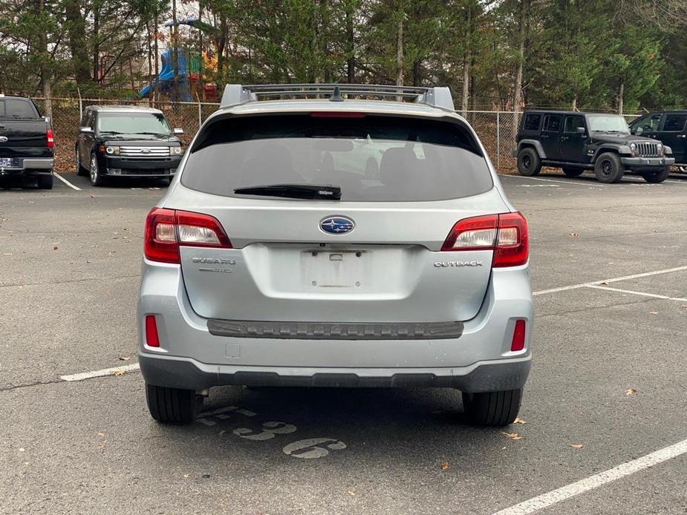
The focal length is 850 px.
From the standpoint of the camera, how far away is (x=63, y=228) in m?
12.8

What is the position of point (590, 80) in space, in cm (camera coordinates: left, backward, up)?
(-1103, -3781, 792)

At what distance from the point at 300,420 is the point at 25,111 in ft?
50.2

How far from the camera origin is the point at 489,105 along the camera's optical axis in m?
42.2

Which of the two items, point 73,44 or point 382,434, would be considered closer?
point 382,434

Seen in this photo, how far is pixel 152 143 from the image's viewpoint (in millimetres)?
19625

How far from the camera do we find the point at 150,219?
4.07 m

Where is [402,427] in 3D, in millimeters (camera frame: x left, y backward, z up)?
(-327, -4648, -933)

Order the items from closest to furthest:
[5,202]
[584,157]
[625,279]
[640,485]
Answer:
[640,485], [625,279], [5,202], [584,157]

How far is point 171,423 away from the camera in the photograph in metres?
4.60

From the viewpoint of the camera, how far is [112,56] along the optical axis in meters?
33.0

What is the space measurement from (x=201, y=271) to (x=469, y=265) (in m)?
1.24

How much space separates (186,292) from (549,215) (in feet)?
43.0

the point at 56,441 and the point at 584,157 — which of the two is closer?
the point at 56,441

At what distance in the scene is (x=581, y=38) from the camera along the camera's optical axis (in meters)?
38.2

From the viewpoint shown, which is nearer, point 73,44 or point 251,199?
point 251,199

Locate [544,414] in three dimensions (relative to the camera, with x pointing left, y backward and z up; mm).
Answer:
(-1160, -4875, -906)

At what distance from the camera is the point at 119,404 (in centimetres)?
493

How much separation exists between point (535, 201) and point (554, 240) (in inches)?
263

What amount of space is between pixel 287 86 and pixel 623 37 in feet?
132

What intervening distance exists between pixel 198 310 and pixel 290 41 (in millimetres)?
25912

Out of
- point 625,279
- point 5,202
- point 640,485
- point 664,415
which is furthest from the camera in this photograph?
point 5,202

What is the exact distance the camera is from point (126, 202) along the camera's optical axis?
1683 centimetres
